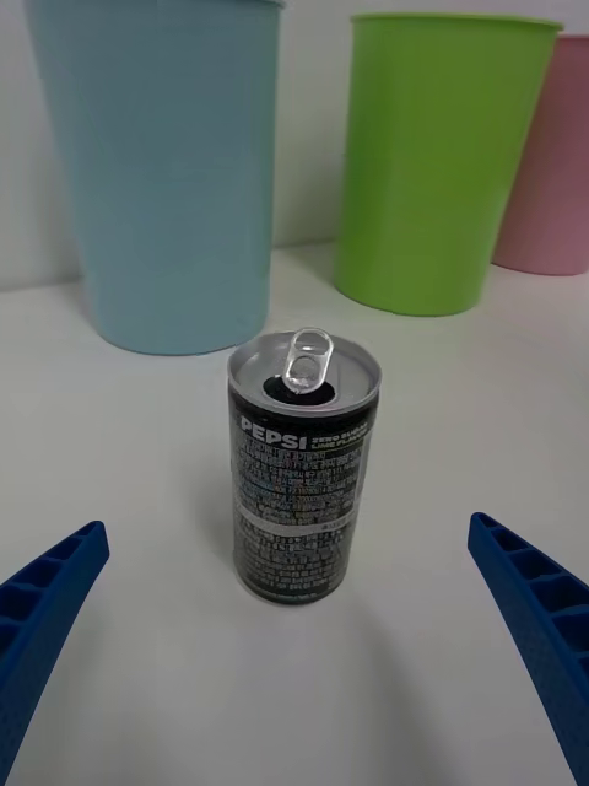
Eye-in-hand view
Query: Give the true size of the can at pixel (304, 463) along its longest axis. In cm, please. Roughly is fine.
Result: Looks like 11 centimeters.
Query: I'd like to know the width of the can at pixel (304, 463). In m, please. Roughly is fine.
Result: Around 0.05 meters across.
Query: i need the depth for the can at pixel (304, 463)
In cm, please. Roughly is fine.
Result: It's roughly 16 centimeters from the lens.
